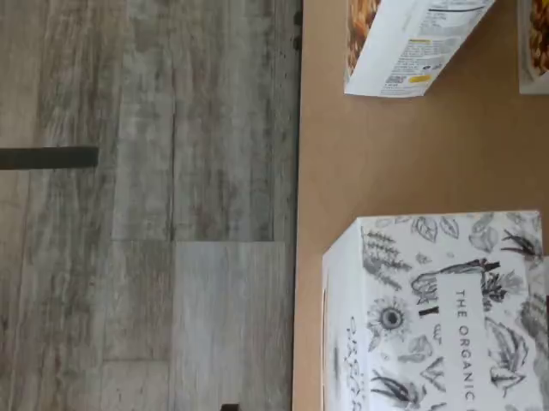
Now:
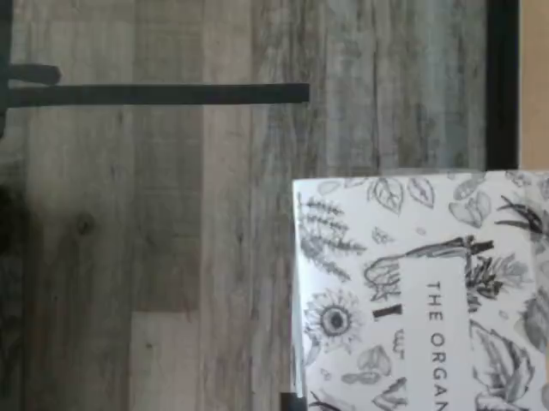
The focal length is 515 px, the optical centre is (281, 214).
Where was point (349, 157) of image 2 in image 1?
[139, 229]
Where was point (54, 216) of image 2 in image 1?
out of view
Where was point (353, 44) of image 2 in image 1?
[150, 106]
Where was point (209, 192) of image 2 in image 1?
out of view
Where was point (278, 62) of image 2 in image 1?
[65, 123]
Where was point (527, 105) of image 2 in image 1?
[303, 172]
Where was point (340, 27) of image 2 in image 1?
[137, 87]
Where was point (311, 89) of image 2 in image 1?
[100, 153]
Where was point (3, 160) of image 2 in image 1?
out of view
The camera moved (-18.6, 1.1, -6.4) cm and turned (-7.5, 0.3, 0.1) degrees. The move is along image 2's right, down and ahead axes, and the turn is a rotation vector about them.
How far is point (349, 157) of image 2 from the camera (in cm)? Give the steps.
Match in image 1: (139, 229)
Lens distortion: small
Corrected for the turn = (139, 229) rotated by (7.5, -0.3, -0.1) degrees = (135, 162)
Parallax in x = 135 - 349 = -214 px
Pixels from centre = 135 - 281 = -146 px
Depth = (focal length * move right - pixels from centre * move ahead) / parallax = (515 * (-18.6) - (-146) * (-6.4)) / (-214) = (-9579 - 934.4) / (-214) = -10513.4 / (-214) = 49.1 cm
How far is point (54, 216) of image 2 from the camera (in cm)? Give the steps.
Match in image 1: out of view, so can't triangulate
Depth by eye ≈ 49.4 cm
